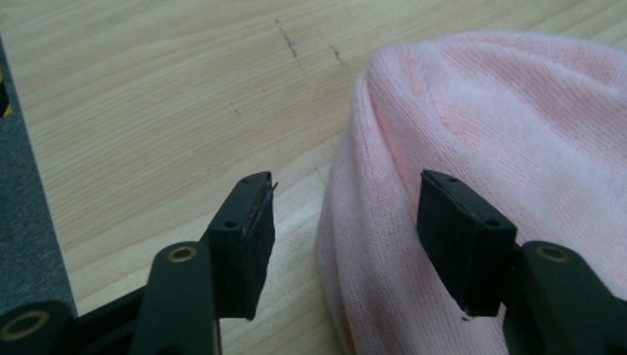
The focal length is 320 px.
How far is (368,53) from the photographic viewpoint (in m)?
0.173

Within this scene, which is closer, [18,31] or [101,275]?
[101,275]

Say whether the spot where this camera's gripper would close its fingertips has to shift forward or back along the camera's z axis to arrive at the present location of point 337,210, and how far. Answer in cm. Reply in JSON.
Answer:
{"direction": "forward", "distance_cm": 1.9}

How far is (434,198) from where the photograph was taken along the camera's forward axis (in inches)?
3.49

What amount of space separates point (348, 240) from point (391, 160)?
36mm

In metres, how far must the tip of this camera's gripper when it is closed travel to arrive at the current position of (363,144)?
0.029

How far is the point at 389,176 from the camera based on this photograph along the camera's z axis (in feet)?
0.417

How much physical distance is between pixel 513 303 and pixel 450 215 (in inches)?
0.91

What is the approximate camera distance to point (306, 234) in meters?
0.147

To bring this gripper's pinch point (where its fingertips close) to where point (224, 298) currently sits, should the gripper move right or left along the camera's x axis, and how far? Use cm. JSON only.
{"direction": "left", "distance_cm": 3.2}

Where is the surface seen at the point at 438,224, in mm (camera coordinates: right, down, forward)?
(34, 13, 87)

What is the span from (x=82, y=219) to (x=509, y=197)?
0.598 ft

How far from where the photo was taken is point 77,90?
0.176 metres

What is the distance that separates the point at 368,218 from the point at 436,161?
0.106ft

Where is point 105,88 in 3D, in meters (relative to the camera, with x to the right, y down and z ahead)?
(-0.114, -0.049, 0.175)

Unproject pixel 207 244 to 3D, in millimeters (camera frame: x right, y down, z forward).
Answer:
(-23, 15, 71)

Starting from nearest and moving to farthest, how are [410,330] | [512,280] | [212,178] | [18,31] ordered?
[512,280]
[410,330]
[212,178]
[18,31]

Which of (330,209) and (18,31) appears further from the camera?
(18,31)

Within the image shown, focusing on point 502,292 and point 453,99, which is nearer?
point 502,292

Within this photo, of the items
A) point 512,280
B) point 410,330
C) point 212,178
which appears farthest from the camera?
point 212,178

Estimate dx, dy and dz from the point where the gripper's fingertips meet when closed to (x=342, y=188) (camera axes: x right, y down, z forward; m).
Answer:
(0.002, -0.002, 0.024)

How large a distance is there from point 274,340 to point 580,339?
11.3cm

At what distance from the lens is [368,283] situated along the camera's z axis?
119 mm

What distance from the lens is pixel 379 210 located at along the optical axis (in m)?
0.123

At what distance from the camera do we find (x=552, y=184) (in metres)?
0.143

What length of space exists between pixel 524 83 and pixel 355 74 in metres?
0.079

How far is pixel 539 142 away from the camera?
14.6 centimetres
